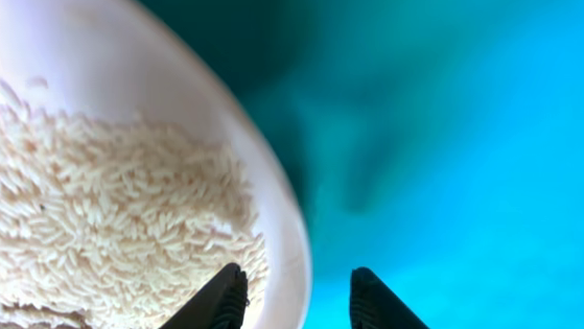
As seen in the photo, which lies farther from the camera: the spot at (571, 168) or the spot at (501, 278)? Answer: The spot at (501, 278).
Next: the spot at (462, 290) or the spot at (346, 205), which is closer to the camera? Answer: The spot at (346, 205).
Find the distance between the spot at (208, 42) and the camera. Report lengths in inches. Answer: Around 3.2 inches.
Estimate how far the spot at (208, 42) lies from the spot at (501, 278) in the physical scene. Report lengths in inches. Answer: Around 5.2 inches.
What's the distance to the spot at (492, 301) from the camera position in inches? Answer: Around 5.3 inches.
